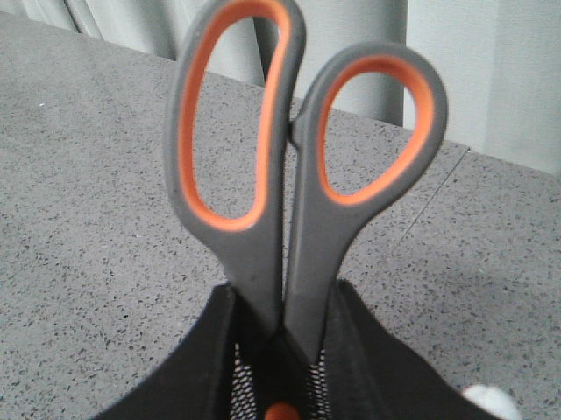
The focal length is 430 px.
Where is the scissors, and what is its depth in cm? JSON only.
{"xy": [328, 216], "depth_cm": 10.5}
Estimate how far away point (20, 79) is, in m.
0.519
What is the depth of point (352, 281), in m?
0.258
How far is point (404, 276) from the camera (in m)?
0.257
